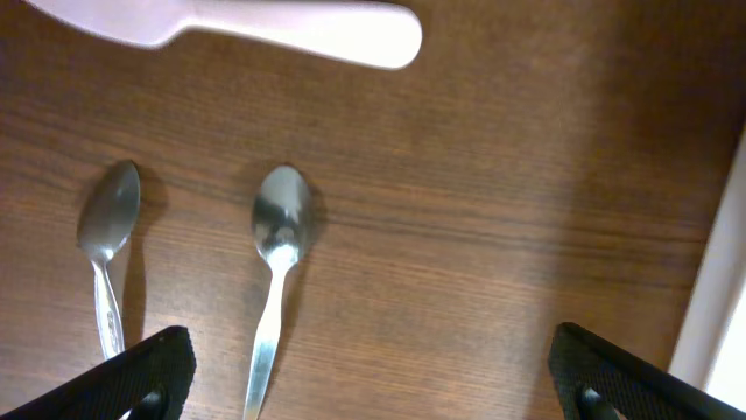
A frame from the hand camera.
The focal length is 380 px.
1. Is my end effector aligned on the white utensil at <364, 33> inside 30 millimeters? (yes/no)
No
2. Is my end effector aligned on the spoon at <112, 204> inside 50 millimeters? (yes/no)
No
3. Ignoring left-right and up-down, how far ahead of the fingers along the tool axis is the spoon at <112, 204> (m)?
0.075 meters
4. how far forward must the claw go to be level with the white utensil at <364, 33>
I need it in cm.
9.7 centimeters
